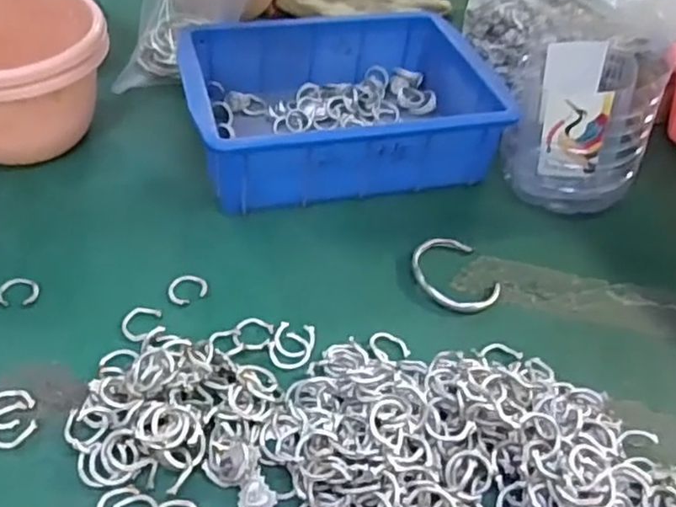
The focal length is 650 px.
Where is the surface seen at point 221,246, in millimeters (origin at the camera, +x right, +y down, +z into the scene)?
(-84, -5, 464)

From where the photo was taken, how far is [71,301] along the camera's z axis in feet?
1.352

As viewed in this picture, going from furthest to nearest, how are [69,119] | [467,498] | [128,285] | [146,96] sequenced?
[146,96] → [69,119] → [128,285] → [467,498]

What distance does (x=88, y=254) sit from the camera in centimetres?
44.3

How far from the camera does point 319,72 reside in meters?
0.599

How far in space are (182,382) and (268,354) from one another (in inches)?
2.45

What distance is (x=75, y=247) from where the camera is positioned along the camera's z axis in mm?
448

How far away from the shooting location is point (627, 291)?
18.63 inches

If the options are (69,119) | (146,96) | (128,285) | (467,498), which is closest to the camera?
(467,498)

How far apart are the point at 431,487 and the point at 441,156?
25.9cm

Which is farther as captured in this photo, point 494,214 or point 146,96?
point 146,96

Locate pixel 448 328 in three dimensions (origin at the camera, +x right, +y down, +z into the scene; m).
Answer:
(0.072, 0.049, 0.435)

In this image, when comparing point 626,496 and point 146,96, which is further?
point 146,96

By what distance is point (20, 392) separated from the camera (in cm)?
36.1

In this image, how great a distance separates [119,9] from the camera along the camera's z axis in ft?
2.301

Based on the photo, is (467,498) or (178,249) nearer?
(467,498)

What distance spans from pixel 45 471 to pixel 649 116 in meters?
0.455

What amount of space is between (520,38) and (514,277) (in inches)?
8.86

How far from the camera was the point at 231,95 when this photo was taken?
0.569 meters

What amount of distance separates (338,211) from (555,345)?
0.184 metres

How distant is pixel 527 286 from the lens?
1.532 ft

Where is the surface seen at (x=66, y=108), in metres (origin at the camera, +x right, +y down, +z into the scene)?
(-0.205, -0.110, 0.477)

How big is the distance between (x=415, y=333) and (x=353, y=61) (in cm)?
29.0
